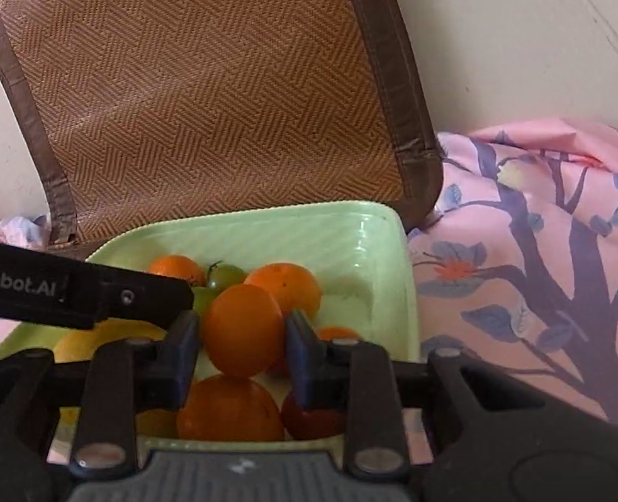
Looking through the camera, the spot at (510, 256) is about twenty-six centimetres away.
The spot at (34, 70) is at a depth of thirty-eight centimetres.
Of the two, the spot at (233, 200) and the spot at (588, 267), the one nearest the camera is the spot at (588, 267).
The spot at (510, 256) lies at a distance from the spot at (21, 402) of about twenty-six centimetres.
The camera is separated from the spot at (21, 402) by six centimetres.
